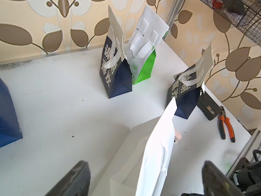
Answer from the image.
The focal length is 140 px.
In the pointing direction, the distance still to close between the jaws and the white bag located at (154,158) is 0.135 metres.
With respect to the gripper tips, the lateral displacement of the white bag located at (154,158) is 0.018 metres right.
